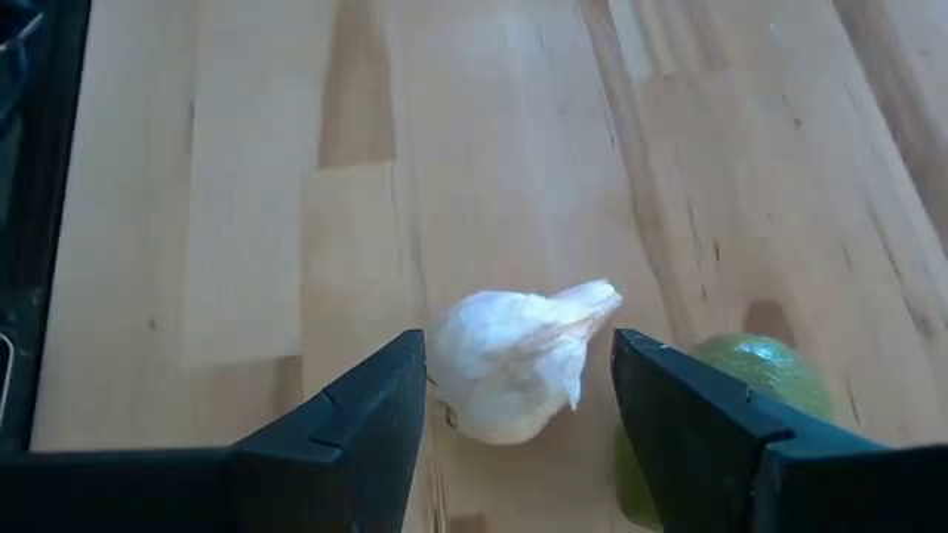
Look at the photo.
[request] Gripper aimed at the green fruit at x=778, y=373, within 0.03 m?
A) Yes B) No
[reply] B) No
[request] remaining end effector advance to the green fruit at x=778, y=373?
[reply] 0.006 m.
